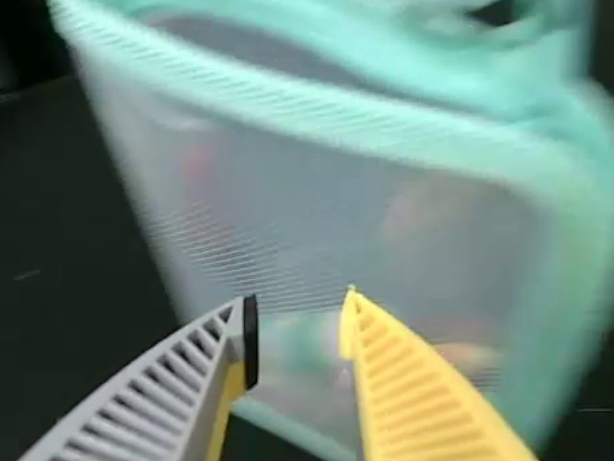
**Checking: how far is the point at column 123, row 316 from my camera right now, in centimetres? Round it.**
32 centimetres

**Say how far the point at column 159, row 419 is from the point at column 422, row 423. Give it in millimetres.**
41 millimetres

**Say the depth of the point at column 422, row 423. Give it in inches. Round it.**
4 inches

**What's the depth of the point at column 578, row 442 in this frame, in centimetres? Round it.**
27 centimetres

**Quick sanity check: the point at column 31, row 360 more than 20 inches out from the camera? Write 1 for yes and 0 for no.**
0

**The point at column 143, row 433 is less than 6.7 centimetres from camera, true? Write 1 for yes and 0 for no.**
0

